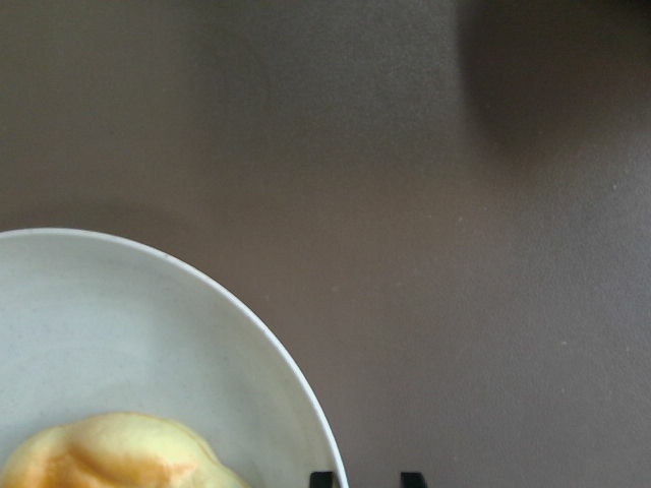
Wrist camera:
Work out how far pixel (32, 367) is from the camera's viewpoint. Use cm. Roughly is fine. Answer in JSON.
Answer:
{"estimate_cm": 17}
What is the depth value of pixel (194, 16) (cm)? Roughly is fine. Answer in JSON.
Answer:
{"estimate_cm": 18}
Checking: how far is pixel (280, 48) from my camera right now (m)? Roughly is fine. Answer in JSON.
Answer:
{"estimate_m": 0.18}
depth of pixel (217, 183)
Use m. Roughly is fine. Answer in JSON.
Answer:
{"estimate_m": 0.18}
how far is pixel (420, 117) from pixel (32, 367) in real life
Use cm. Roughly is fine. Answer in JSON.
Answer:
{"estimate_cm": 17}
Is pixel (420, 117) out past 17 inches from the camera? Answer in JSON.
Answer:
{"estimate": false}
